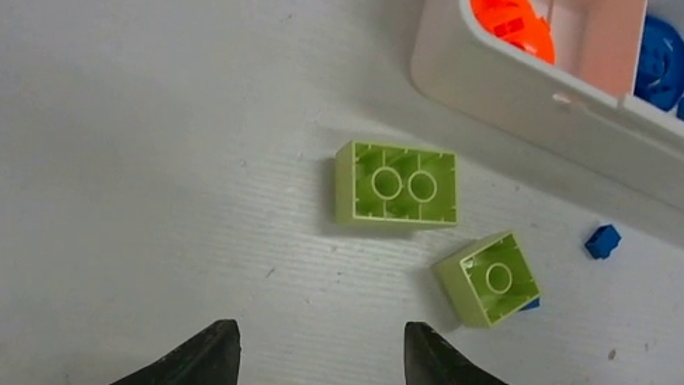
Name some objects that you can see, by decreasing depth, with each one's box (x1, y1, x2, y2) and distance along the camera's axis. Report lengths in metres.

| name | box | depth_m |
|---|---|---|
| small blue plastic piece | [584, 225, 621, 260] | 0.274 |
| green toy block | [434, 232, 541, 327] | 0.241 |
| green toy block | [336, 142, 458, 228] | 0.223 |

